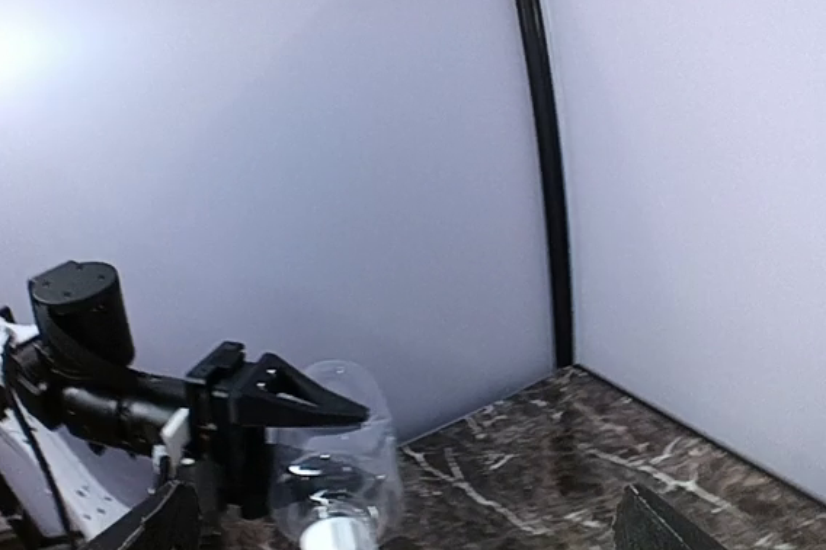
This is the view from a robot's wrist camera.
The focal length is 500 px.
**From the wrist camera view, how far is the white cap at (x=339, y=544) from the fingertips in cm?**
12.3

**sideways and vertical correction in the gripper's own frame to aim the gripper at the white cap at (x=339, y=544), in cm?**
2.9 to the left, then 10.4 down

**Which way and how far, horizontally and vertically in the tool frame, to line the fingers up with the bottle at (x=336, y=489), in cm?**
3.4 to the left, then 10.8 down

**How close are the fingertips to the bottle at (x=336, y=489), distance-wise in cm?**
14.7

